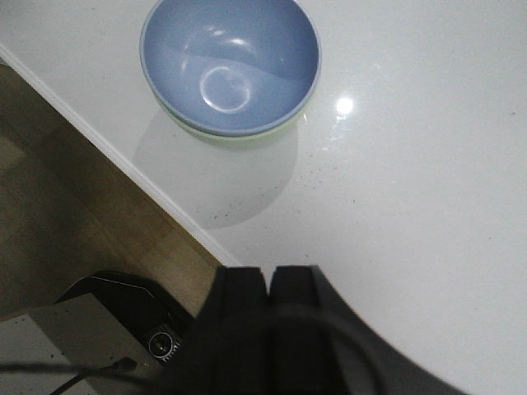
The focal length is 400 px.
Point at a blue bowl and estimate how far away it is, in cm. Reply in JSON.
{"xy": [231, 66], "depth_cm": 36.7}
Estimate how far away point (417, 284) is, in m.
0.317
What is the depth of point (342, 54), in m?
0.392
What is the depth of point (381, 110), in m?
0.370
